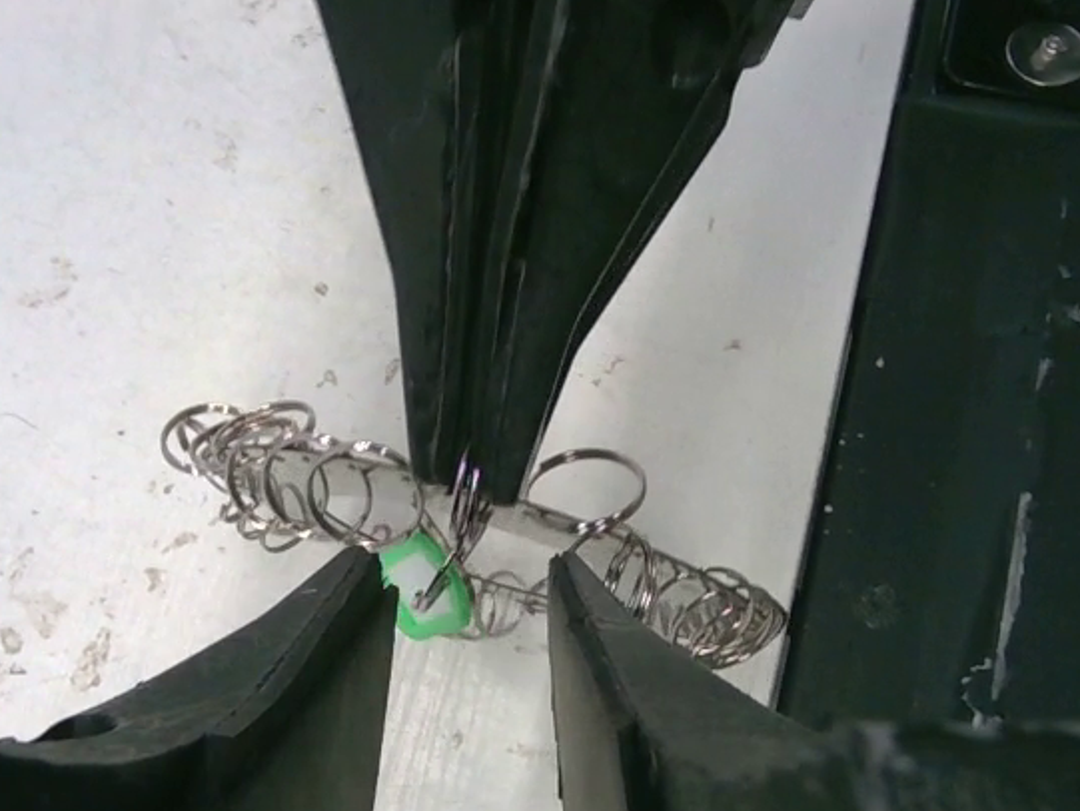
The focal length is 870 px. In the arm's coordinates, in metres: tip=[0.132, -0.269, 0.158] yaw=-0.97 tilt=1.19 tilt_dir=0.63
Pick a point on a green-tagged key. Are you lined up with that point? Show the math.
Green-tagged key: pixel (412, 562)
Going straight down, the gripper lands at: (476, 589)
Gap right in the picture ~ -0.012 m
Gap up in the picture ~ 0.005 m
Picture right, in the arm's axes = (cos(yaw), sin(yaw)) = (cos(-0.97), sin(-0.97)) = (0.565, -0.825)
Picture up, in the arm's axes = (-sin(yaw), cos(yaw)) = (0.825, 0.565)
Move = gap right * picture right + gap up * picture up = -0.012 * (0.565, -0.825) + 0.005 * (0.825, 0.565) = (-0.003, 0.013) m
New position = tip + move = (0.132, -0.269) + (-0.003, 0.013) = (0.129, -0.256) m
Distance to move = sqrt((-0.003)**2 + 0.013**2) = 0.013 m
Lined up (within 0.02 m)? 0.013 < 0.02, so yes
